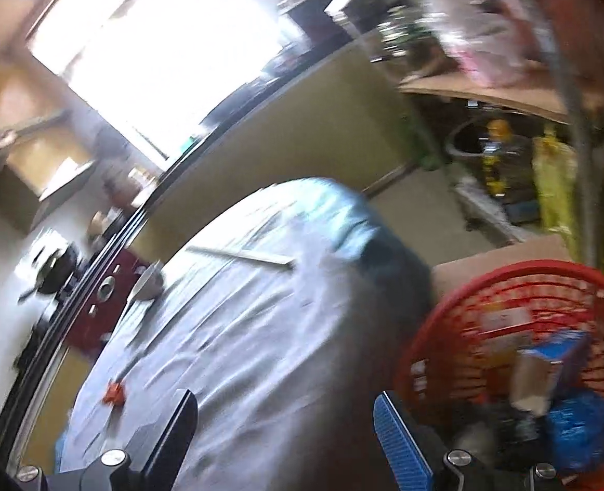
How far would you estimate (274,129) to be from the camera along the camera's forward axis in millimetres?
1441

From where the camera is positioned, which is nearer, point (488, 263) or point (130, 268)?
point (488, 263)

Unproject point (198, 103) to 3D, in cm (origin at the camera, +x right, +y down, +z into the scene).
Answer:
(-65.6, -97.2, 190.3)

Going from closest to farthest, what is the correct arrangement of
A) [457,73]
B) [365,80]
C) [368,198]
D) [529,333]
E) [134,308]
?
[529,333], [457,73], [134,308], [365,80], [368,198]

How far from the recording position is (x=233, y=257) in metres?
0.548

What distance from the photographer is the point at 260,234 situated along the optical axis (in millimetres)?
536

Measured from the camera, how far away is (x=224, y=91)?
1880mm

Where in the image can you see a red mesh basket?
(538, 384)

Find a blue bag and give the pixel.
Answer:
(582, 428)

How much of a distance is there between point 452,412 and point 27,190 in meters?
1.874

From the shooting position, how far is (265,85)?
1.464 metres

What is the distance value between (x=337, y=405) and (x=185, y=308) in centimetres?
39.8

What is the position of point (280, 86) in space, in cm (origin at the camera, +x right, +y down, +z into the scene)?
(-8.5, -74.8, 135.5)

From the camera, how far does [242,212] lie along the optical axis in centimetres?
70.9

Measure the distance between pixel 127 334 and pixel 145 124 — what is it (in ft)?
5.768

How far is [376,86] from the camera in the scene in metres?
1.350

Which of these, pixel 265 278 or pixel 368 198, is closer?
pixel 265 278

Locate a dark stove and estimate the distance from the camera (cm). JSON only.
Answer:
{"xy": [97, 304], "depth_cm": 94.1}

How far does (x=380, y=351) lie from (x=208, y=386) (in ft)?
0.660

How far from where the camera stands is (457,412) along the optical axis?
230 millimetres
